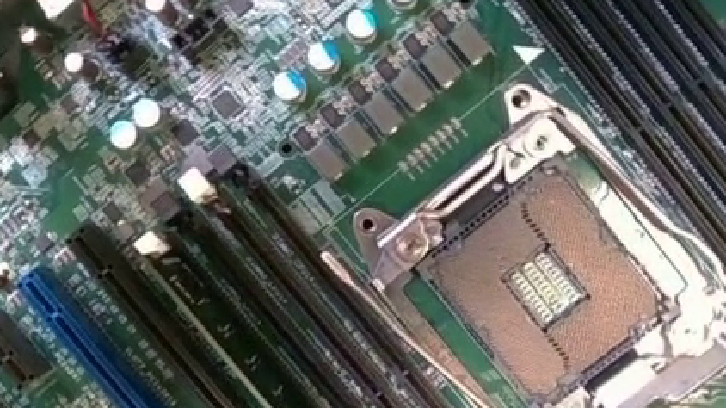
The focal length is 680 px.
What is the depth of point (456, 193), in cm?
19.5
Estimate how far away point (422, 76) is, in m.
0.193
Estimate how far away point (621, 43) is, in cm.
18.8
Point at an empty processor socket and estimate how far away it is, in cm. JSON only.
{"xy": [547, 283], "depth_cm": 19.8}
